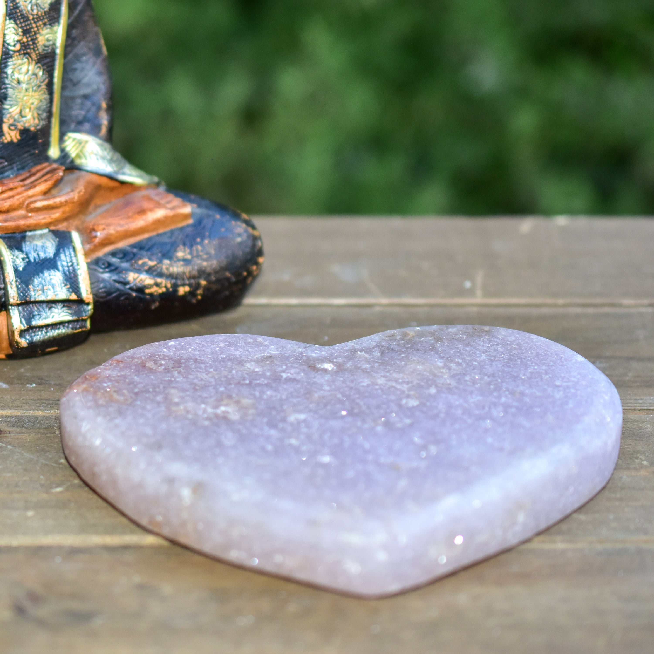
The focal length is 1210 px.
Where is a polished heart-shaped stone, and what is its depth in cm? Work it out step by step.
Pixel: (348, 447)
Edge pixels: (65, 447), (619, 443)
Size in the image = sqrt((619 - 65)^2 + (447 - 443)^2) = 554 px
Physical size: about 12.8 cm
Distance from the camera = focal length * physical size / size in the image = 1210 * 12.8 / 554 = 28.0 cm
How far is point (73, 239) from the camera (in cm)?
34.8
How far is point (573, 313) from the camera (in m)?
0.395
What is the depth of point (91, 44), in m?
0.370
